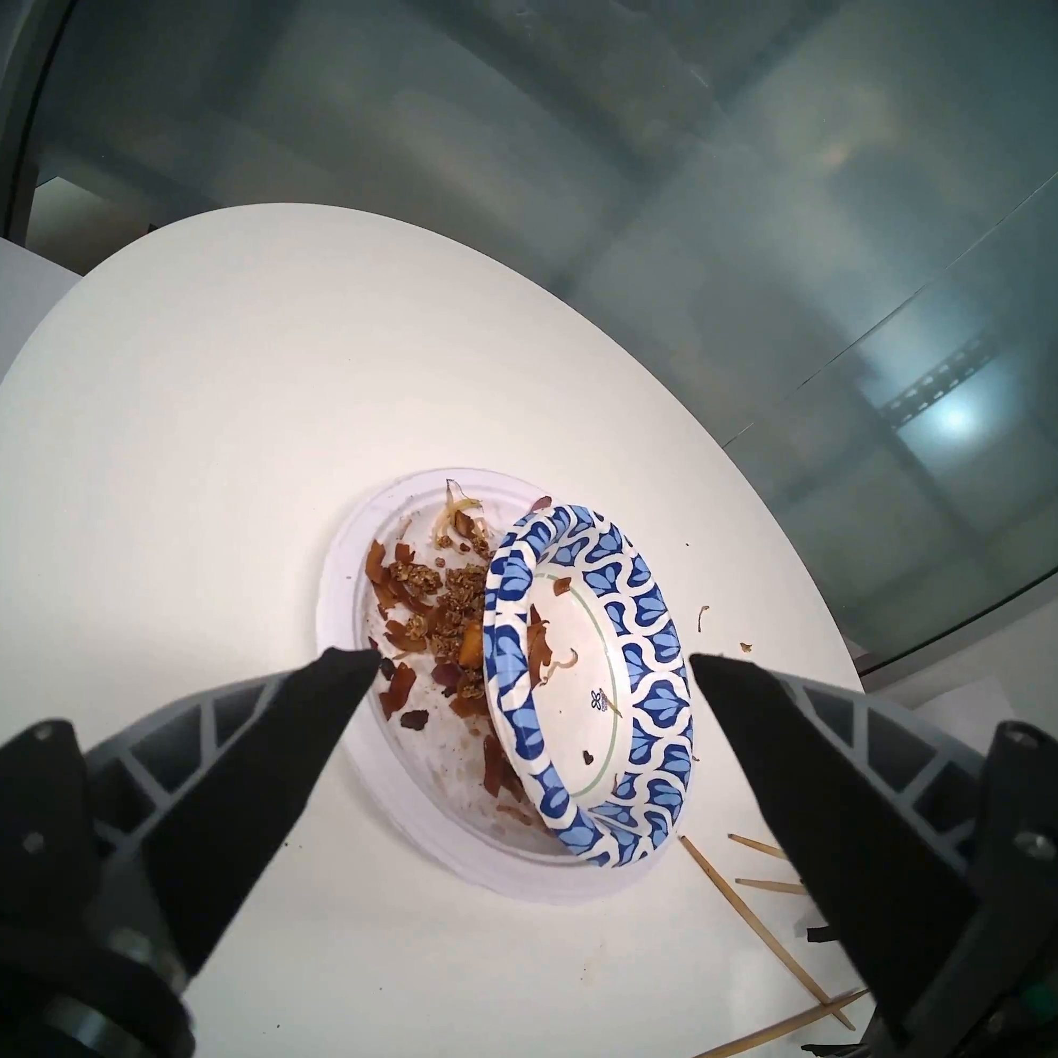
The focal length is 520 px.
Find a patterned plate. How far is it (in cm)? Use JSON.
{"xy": [595, 721], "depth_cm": 30.9}
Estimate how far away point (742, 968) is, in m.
0.277
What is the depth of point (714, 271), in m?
0.825
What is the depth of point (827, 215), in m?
0.738
